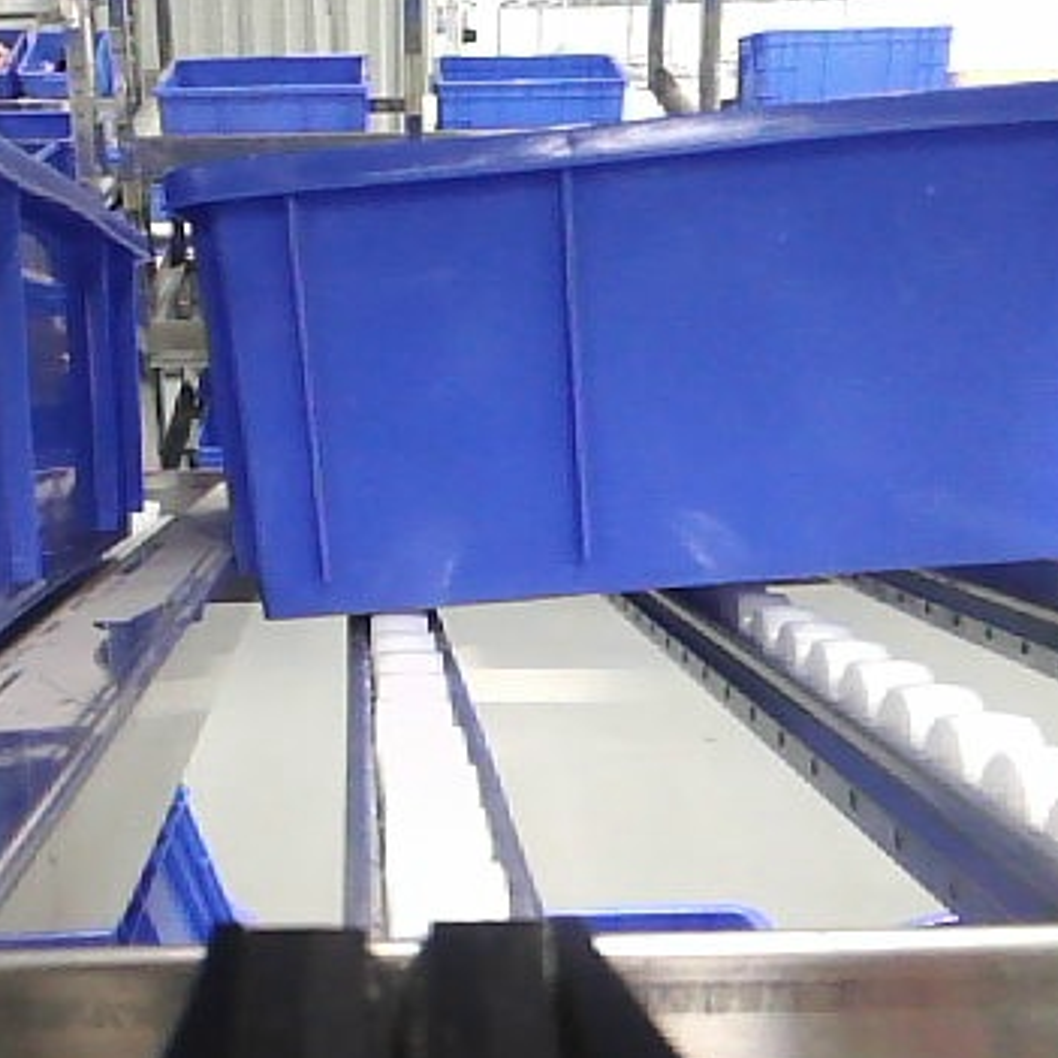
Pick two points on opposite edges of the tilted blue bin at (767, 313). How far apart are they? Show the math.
True size ≈ 16.9 cm
Endpoints: (753, 119), (788, 576)
Apparent size = √((788 - 753)² + (576 - 119)²) = 458 px
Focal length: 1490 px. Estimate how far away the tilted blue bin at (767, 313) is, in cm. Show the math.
Distance = focal length × true size / apparent size = 1490 × 16.9 / 458 = 55.0 cm
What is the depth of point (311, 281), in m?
0.55
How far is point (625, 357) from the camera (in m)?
0.55
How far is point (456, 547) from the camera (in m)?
0.57
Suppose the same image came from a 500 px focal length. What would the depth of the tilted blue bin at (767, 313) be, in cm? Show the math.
Distance = focal length × true size / apparent size = 500 × 16.9 / 458 = 18.4 cm
